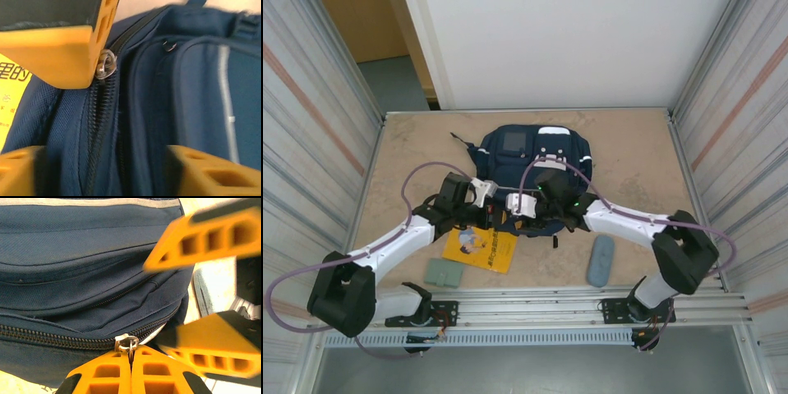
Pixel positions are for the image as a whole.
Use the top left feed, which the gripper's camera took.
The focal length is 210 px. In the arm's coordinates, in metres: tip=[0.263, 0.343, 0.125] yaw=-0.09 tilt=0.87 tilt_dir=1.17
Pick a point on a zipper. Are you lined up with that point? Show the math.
Zipper: pixel (99, 112)
Spot straight below the gripper: (67, 155)
Gap right in the image ≈ -0.006 m (as if seen from straight overhead; perspective puts the point's pixel right of the landing spot)
Gap up in the image ≈ 0.018 m
Image right, in the arm's axes = (cos(yaw), sin(yaw)) = (cos(-0.09), sin(-0.09)) = (0.996, -0.090)
Image up, in the arm's axes = (-sin(yaw), cos(yaw)) = (0.090, 0.996)
Move = gap right × image right + gap up × image up = -0.006 × (0.996, -0.090) + 0.018 × (0.090, 0.996) = (-0.004, 0.018) m
Goal = tip + move = (0.263, 0.343) + (-0.004, 0.018) = (0.259, 0.361) m
Length of the move = √((-0.004)² + 0.018²) = 0.018 m
Lined up (within 0.02 m)? 0.018 < 0.02, so yes
